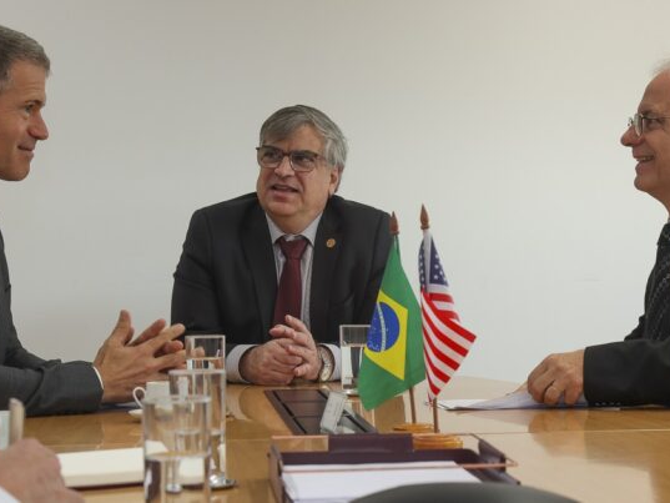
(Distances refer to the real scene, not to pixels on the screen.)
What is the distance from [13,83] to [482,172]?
2.58 metres

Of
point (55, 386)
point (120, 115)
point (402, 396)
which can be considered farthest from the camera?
point (120, 115)

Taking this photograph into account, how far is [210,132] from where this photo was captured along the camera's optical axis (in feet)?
15.4

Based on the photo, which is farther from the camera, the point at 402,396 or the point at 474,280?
the point at 474,280

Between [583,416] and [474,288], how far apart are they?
8.14ft

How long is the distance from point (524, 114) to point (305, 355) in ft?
7.50

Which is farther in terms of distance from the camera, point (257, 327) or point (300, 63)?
point (300, 63)

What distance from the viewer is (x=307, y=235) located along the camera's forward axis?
4.01 metres

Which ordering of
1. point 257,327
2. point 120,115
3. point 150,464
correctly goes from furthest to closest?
point 120,115
point 257,327
point 150,464

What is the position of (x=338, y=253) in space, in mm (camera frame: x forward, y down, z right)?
(3961, 10, 14)

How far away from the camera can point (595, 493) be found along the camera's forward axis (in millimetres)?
1627

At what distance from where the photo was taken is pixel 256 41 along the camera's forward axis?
4742 mm

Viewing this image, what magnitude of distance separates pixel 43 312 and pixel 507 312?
7.20 feet

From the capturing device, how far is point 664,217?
5169 mm

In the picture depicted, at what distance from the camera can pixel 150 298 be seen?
4.66m

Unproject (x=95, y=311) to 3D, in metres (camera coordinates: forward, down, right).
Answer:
(4.60, 0.27, -1.07)

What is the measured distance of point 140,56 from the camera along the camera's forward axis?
15.1 feet

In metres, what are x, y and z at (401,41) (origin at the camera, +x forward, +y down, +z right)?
(4.90, -1.00, 0.32)

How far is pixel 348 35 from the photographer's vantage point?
191 inches

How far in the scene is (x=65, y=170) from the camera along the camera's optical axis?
4.56m

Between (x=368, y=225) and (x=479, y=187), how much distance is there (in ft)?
3.63

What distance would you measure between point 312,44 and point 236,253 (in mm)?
1336

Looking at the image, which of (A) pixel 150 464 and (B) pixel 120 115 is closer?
(A) pixel 150 464
